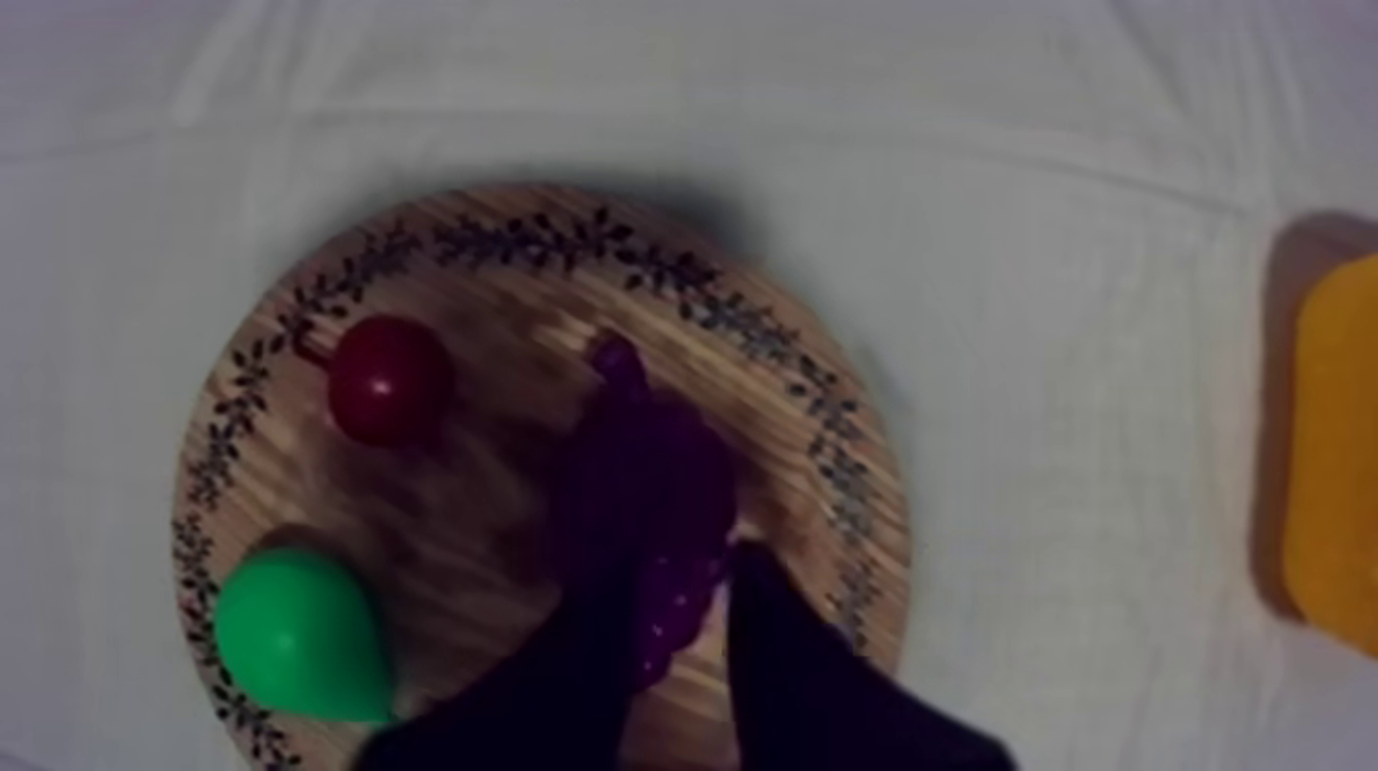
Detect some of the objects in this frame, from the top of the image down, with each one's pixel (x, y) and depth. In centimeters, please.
round wooden plate: [517, 281], 29.0 cm
red toy cherry: [390, 378], 25.5 cm
orange plastic object: [1331, 523], 28.4 cm
green toy pear: [294, 628], 24.5 cm

